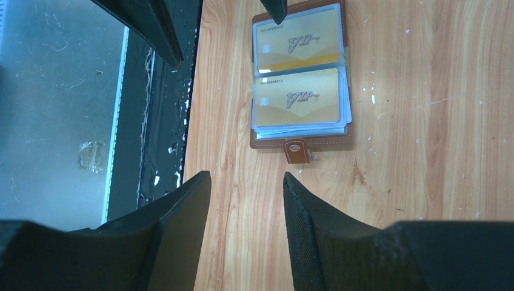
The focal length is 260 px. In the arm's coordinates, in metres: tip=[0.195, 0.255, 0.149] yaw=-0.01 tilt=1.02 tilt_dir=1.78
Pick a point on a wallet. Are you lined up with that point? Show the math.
Wallet: at (297, 145)
Spot straight below the gripper: (292, 176)
Offset right in the image ≈ 0.014 m
Offset up in the image ≈ 0.027 m
Image right, in the arm's axes = (cos(yaw), sin(yaw)) = (cos(-0.01), sin(-0.01)) = (1.000, -0.010)
Image up, in the arm's axes = (-sin(yaw), cos(yaw)) = (0.010, 1.000)
Move = offset right × image right + offset up × image up = 0.014 × (1.000, -0.010) + 0.027 × (0.010, 1.000) = (0.014, 0.027) m
Goal = tip + move = (0.195, 0.255) + (0.014, 0.027) = (0.209, 0.282) m
Length of the move = √(0.014² + 0.027²) = 0.030 m
Lined up (within 0.02 m)? 0.030 ≥ 0.02, so no
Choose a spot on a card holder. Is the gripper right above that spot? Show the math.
Card holder: at (320, 56)
Spot straight below the gripper: (292, 176)
Offset right in the image ≈ 0.034 m
Offset up in the image ≈ 0.119 m
Image right, in the arm's axes = (cos(yaw), sin(yaw)) = (cos(-0.01), sin(-0.01)) = (1.000, -0.010)
Image up, in the arm's axes = (-sin(yaw), cos(yaw)) = (0.010, 1.000)
Move = offset right × image right + offset up × image up = 0.034 × (1.000, -0.010) + 0.119 × (0.010, 1.000) = (0.035, 0.119) m
Goal = tip + move = (0.195, 0.255) + (0.035, 0.119) = (0.230, 0.374) m
Length of the move = √(0.035² + 0.119²) = 0.124 m
Lined up (within 0.02 m)? 0.124 ≥ 0.02, so no
